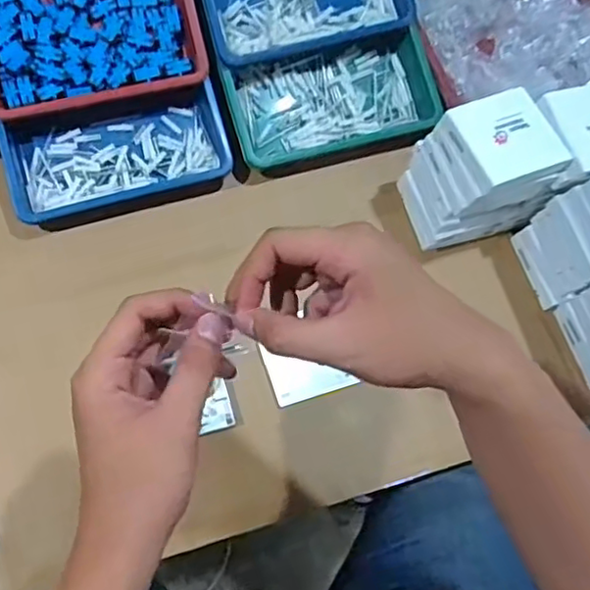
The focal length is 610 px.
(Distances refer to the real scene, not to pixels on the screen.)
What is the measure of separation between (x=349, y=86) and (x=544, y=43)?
243 mm

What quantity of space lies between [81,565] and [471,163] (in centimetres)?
46.0

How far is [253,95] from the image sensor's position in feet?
2.262

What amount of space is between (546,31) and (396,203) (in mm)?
292

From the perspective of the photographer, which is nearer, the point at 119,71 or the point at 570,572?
the point at 570,572

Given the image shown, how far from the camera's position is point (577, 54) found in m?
0.756

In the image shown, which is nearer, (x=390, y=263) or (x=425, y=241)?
(x=390, y=263)

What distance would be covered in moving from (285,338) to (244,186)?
0.379 m

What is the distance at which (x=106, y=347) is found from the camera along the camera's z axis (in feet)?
1.047

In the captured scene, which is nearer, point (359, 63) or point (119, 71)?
point (119, 71)

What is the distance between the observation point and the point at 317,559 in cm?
129.1

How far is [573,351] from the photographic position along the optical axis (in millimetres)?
683

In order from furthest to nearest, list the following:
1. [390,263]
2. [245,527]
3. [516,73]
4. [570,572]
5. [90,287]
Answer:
[516,73]
[90,287]
[245,527]
[570,572]
[390,263]

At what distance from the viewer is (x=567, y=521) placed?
1.216 ft

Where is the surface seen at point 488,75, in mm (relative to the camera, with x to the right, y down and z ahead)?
(229, -266, 762)

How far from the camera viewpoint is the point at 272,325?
1.091 ft

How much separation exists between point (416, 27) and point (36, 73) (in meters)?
0.430

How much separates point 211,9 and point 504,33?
370 millimetres

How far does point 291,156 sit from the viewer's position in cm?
68.7

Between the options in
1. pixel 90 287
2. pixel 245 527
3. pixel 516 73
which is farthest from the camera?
pixel 516 73

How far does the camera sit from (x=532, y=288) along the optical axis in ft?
2.339

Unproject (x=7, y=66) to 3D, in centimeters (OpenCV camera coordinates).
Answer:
(-30.1, -24.0, 58.8)

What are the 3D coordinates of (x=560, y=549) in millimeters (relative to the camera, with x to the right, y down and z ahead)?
(144, 139, 381)
